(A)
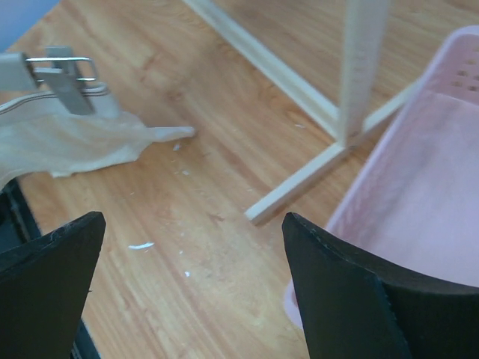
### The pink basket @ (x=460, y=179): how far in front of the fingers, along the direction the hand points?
Around 117 millimeters forward.

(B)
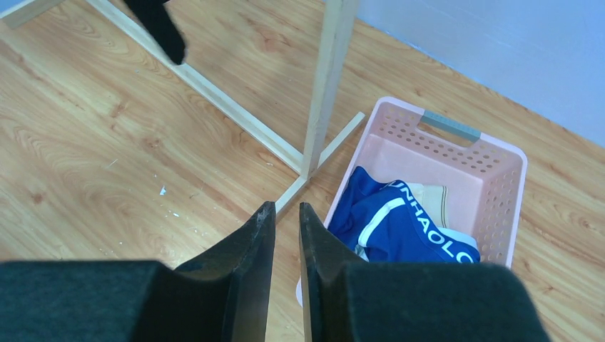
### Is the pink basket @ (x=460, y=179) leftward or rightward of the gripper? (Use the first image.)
Right.

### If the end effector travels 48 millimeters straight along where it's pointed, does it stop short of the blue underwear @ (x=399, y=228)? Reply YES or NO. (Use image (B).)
YES.

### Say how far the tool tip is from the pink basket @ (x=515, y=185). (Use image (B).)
That's about 367 millimeters.

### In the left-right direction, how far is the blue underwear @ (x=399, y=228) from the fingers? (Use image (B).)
Should be 120 millimeters right.

